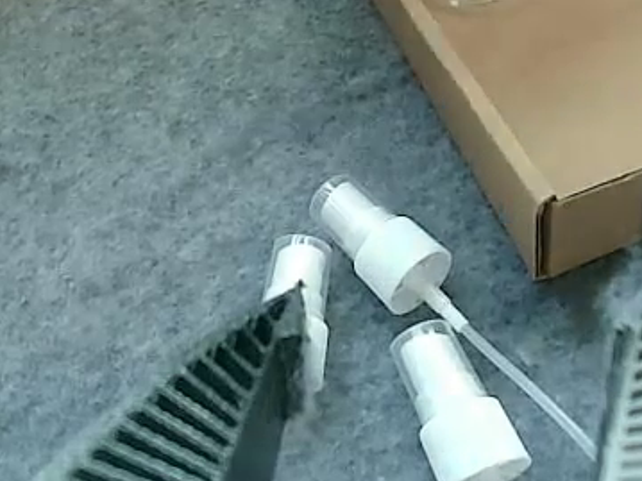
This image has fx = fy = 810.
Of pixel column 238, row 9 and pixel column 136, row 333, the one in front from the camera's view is pixel column 136, row 333.
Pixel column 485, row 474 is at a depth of 7.7 inches.
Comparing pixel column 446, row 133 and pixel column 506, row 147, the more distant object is pixel column 446, row 133.
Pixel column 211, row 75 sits 12.0 inches from the camera.
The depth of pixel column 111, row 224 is 10.9 inches.
